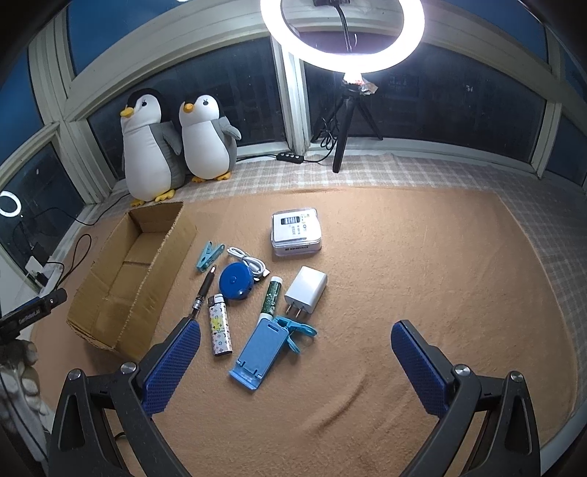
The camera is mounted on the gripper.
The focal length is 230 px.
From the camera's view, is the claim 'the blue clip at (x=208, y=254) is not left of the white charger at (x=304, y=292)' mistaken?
yes
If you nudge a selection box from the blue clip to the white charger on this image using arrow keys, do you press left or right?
right
